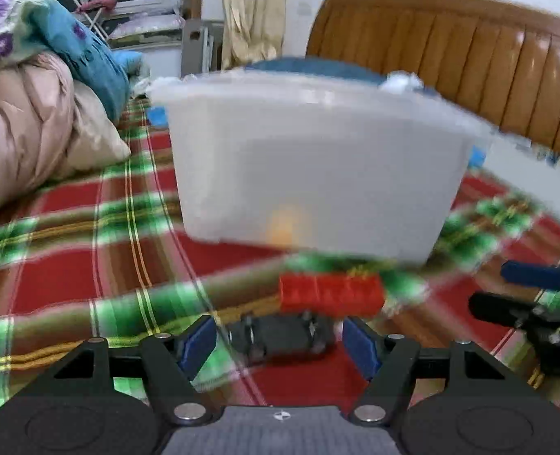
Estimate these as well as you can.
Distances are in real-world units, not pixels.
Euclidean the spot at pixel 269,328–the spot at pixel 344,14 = 158.6 cm
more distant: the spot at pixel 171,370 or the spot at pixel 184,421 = The spot at pixel 171,370
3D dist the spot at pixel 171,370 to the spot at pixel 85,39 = 52.8 cm
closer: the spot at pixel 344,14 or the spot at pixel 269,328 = The spot at pixel 269,328
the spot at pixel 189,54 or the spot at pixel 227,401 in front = The spot at pixel 227,401
